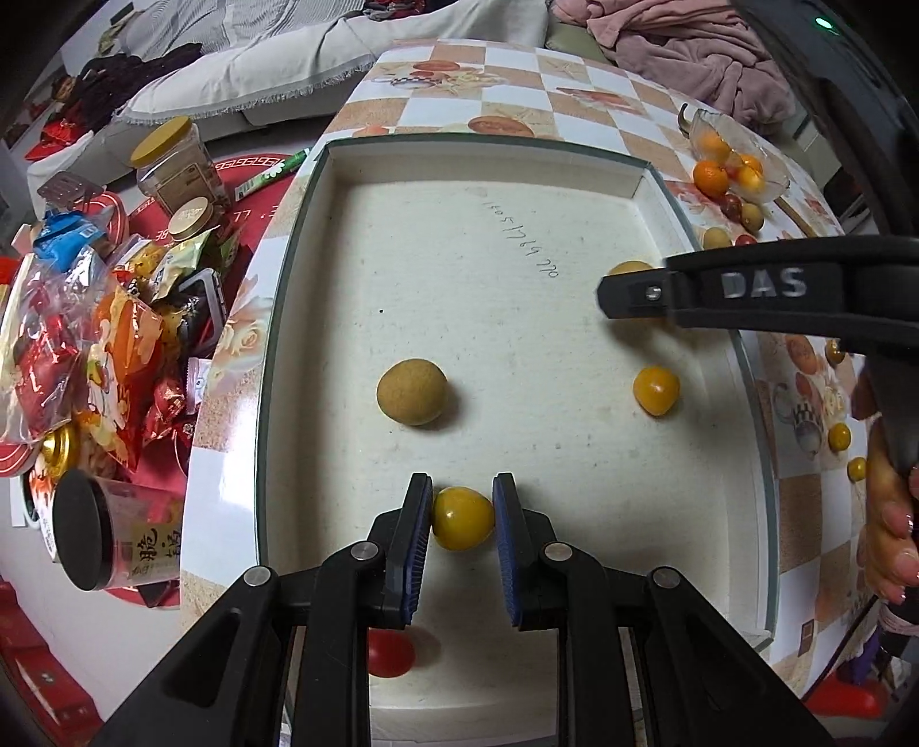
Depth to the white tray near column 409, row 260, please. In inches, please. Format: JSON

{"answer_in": 6.6}

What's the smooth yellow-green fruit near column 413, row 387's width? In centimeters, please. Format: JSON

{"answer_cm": 2.5}

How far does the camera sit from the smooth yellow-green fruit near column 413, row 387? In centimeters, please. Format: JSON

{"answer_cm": 12.3}

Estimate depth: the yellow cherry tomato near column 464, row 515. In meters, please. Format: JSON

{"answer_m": 0.110}

